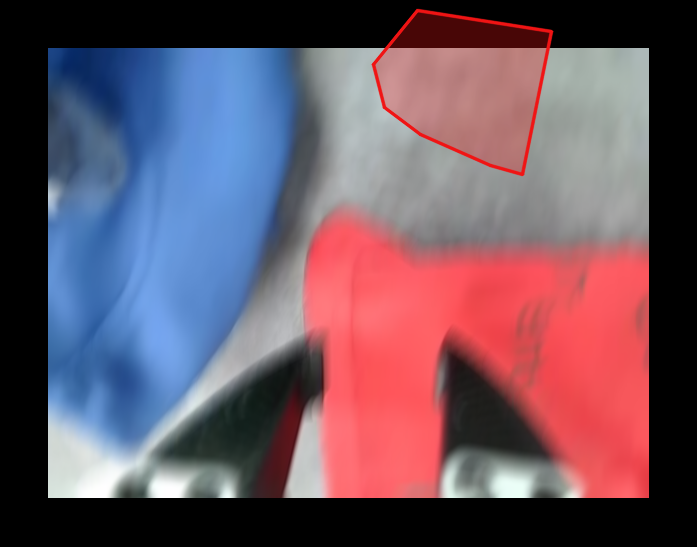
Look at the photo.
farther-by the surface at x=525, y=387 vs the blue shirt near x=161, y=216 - 42 millimetres
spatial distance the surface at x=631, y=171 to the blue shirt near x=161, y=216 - 137 millimetres
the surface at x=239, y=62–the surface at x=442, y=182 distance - 68 millimetres
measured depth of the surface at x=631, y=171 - 129 millimetres
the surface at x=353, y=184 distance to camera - 133 millimetres
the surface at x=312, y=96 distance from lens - 118 millimetres
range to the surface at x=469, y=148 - 126 millimetres
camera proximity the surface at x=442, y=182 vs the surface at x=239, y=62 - the surface at x=239, y=62
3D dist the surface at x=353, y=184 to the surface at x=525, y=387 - 95 millimetres
